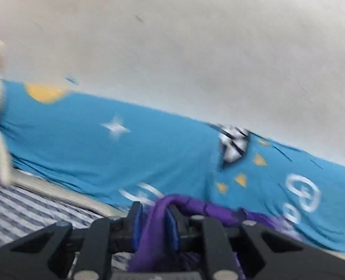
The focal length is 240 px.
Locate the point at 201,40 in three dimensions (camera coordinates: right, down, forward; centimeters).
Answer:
(6.1, -20.0, 44.3)

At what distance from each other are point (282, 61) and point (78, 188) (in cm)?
46.9

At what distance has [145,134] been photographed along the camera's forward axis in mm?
399

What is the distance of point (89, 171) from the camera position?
40.1 centimetres

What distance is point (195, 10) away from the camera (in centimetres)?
42.7

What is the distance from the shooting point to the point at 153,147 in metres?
0.40

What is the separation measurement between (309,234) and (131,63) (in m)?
0.50

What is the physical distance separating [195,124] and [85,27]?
32.8 centimetres

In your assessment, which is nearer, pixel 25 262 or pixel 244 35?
pixel 25 262

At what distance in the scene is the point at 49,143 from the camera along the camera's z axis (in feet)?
1.33

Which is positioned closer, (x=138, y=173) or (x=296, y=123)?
(x=138, y=173)

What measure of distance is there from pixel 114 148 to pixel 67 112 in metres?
0.12

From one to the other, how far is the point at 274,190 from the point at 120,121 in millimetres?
298

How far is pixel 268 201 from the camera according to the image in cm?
38.2

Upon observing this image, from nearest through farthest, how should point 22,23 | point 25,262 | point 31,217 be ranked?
point 25,262 → point 31,217 → point 22,23

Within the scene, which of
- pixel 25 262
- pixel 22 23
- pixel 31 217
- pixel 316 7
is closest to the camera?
pixel 25 262

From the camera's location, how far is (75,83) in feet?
1.64

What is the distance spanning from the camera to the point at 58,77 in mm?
499

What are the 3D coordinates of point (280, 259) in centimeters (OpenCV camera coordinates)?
(3.6, 3.8, 6.4)

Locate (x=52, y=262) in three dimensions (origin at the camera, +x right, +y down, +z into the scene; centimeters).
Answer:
(-3.9, 4.1, 6.4)

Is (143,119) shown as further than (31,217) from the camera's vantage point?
Yes

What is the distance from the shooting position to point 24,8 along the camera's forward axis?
18.04 inches

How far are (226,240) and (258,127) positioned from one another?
1.402 ft
